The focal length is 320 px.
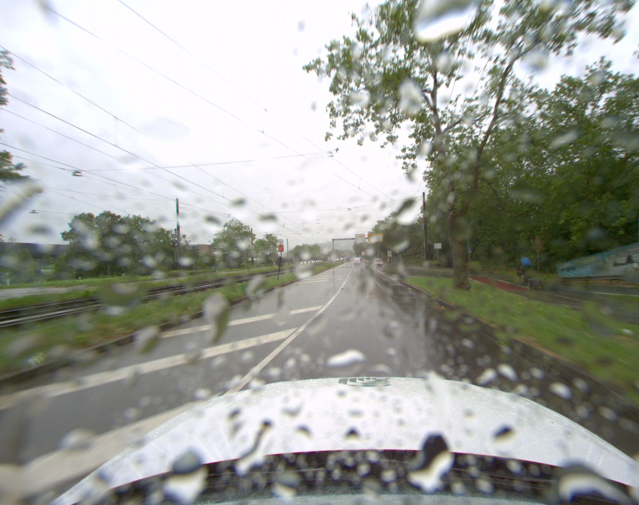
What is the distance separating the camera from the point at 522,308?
773 cm

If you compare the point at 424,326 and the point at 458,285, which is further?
the point at 458,285

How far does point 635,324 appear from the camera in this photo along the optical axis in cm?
582

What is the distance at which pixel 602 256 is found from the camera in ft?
58.7

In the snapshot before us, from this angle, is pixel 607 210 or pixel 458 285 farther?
pixel 607 210

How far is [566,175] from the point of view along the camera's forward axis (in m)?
19.0

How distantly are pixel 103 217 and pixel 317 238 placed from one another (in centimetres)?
3951

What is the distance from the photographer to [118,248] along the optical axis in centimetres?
6080

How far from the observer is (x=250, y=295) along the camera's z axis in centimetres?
1325

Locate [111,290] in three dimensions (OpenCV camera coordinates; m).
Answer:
(-10.46, 1.96, 17.81)

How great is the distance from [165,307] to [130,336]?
2162mm

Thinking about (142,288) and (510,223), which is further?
(510,223)

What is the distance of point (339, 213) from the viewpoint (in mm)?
73693

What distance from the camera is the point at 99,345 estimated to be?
5994mm

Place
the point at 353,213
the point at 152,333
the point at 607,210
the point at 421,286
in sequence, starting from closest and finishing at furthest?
the point at 152,333 < the point at 421,286 < the point at 607,210 < the point at 353,213

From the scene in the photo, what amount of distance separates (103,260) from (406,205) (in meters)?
54.3

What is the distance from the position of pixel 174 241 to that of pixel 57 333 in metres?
70.7

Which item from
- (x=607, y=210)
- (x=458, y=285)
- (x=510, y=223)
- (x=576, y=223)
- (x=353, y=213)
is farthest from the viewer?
(x=353, y=213)

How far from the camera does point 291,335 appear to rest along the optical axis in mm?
6472

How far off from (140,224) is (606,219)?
73.1 meters

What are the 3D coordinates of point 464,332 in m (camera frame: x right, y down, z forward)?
(5.27, 2.84, 10.77)

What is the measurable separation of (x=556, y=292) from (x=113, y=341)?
15872 millimetres

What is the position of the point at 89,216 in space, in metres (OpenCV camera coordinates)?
(-37.90, -5.93, 58.90)
